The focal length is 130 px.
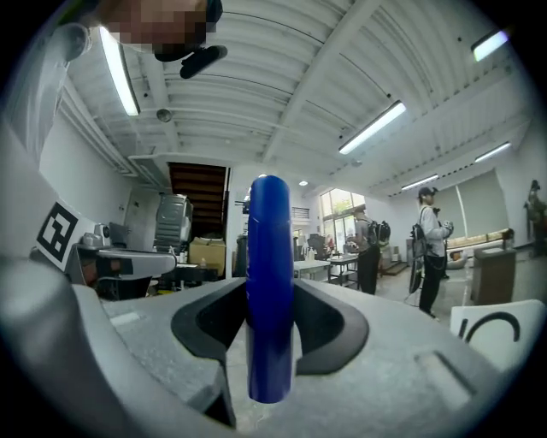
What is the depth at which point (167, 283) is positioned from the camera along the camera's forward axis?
1571mm

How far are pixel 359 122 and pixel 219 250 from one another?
9.897 ft

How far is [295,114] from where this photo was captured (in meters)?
1.372

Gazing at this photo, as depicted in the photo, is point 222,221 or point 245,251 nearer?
point 245,251

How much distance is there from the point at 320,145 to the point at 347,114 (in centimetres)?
76.1

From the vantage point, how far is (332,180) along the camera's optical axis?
3167mm

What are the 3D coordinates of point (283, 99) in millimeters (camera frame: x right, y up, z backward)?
(171, 1529, -1348)

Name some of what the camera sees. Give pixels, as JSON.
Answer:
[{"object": "bottle", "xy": [270, 239]}]

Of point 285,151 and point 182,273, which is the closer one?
point 182,273

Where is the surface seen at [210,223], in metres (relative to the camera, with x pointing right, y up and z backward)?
(-1.653, -0.214, -3.376)

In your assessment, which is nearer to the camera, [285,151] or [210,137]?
[210,137]

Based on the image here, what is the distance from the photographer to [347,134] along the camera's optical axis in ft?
5.964

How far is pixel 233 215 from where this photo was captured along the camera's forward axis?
2306 mm

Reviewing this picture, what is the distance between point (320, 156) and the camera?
248.9 cm

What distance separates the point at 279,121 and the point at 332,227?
494.3 centimetres

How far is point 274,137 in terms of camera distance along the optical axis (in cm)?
183.1

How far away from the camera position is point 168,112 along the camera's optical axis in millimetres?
1005

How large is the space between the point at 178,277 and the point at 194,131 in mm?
2211
